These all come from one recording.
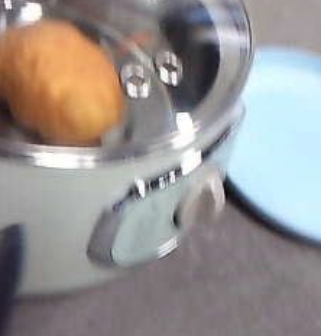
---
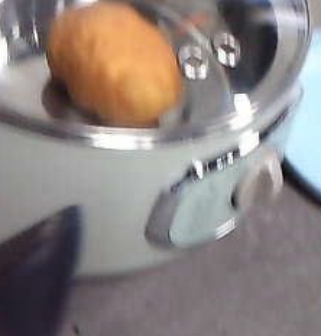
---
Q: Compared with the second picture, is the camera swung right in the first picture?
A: Yes.
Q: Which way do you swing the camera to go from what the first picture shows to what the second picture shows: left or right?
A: Left.
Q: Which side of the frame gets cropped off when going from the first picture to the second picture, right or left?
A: Right.
